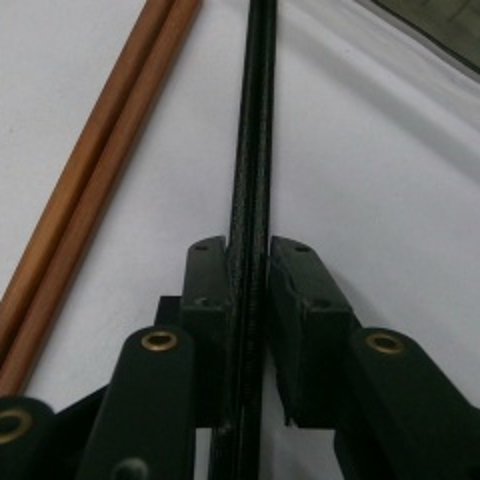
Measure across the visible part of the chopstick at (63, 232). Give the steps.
Real size ~ 1.4 cm
Endpoints: (40, 221), (87, 243)
Size in the image = sqrt((87 - 40)**2 + (243 - 221)**2) = 52 px
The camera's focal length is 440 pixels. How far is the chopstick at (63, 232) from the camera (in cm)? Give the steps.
Depth = focal length * real size / size in the image = 440 * 1.4 / 52 = 11.8 cm
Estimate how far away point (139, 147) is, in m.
0.13
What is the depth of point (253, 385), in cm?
8.4
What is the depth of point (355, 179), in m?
0.12
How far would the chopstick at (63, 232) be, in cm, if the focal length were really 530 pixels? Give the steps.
Depth = focal length * real size / size in the image = 530 * 1.4 / 52 = 14.3 cm
